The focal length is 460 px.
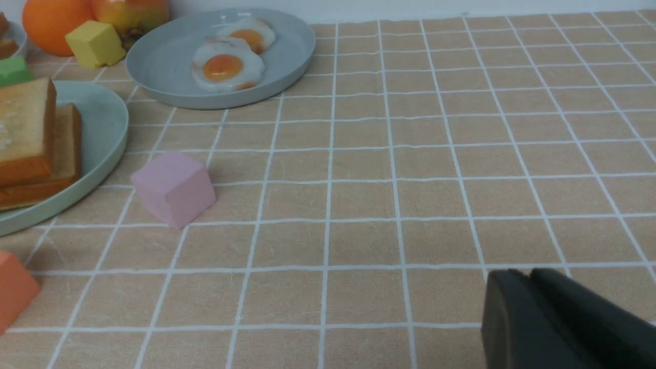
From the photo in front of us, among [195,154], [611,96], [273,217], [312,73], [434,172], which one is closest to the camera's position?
[273,217]

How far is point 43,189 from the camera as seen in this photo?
0.32 meters

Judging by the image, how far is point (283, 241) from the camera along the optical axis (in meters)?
0.30

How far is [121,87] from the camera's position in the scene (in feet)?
1.50

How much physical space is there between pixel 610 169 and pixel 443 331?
0.617 ft

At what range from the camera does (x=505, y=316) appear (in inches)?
3.62

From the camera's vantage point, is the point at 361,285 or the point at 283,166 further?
the point at 283,166

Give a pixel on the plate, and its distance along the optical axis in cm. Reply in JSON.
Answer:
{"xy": [97, 128], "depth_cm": 39.8}

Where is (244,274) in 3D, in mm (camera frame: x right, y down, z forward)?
(-57, 50, 285)

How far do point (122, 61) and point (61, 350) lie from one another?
1.117 ft

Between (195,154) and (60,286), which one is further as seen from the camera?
(195,154)

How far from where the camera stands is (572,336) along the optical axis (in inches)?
3.44

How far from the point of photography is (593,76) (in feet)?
1.41

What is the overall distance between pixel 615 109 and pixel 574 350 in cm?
37.2

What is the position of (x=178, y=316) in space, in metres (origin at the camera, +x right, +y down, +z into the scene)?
(-0.091, 0.070, 0.266)

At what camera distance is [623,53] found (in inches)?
18.01

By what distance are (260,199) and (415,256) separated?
118 millimetres

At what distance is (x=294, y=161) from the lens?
362 millimetres
